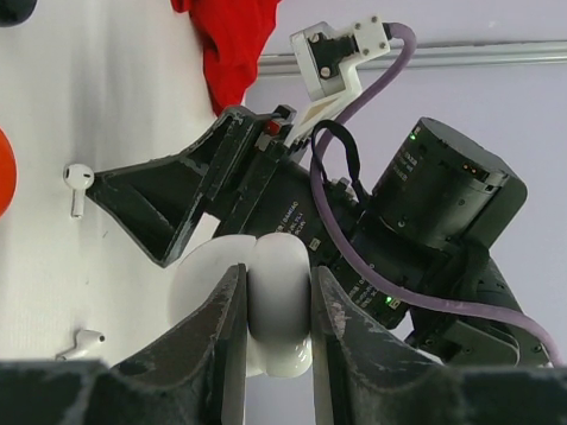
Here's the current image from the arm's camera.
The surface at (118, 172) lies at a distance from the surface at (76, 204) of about 3 cm.
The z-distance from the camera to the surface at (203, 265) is 16 cm.
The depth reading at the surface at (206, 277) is 16 cm.
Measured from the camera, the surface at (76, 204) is 28 cm away.
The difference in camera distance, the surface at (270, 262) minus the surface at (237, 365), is 3 cm.
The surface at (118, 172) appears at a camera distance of 28 cm.
